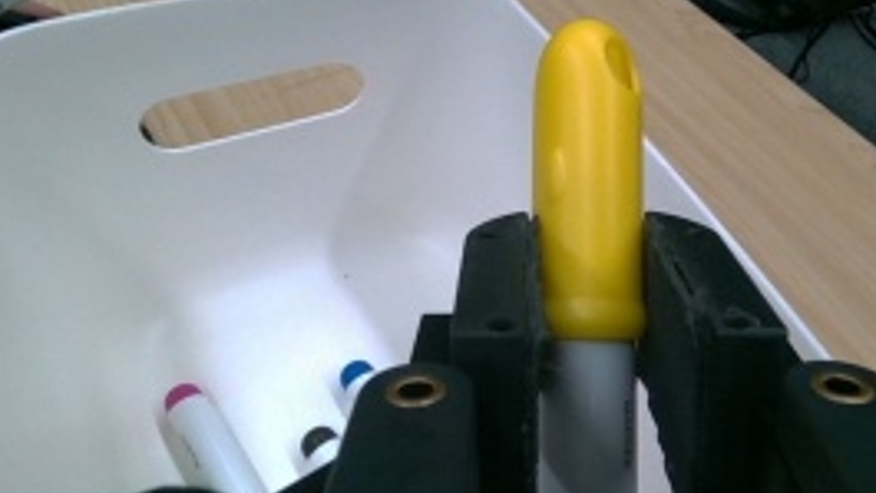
the yellow cap located at [590, 180] - width: 17 millimetres
camera-to-yellow cap located at [590, 180] distance: 104 millimetres
